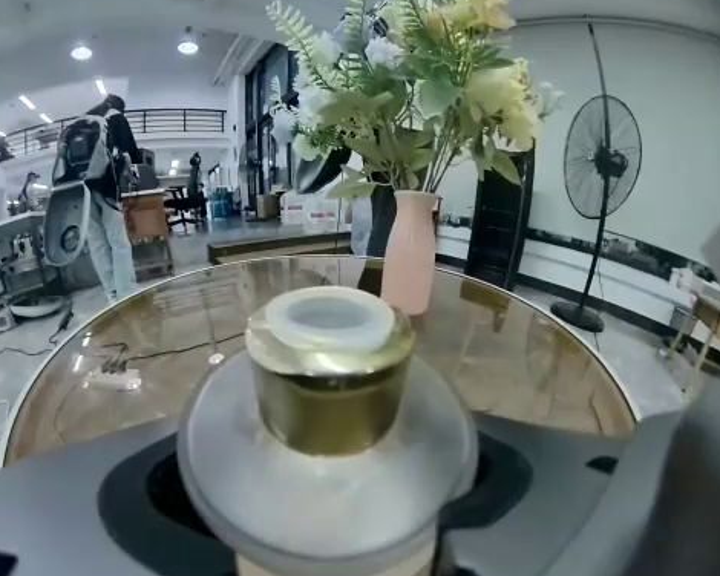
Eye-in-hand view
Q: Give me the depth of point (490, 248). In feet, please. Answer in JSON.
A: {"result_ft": 6.1}
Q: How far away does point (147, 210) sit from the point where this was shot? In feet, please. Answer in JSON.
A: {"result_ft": 4.4}
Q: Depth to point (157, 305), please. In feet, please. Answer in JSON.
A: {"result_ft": 0.9}
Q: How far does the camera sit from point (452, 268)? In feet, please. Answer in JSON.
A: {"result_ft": 7.8}
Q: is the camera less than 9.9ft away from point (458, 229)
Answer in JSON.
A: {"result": true}
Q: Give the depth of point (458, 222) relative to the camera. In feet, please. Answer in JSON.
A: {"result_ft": 8.1}
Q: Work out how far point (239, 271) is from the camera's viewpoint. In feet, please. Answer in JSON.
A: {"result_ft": 1.4}
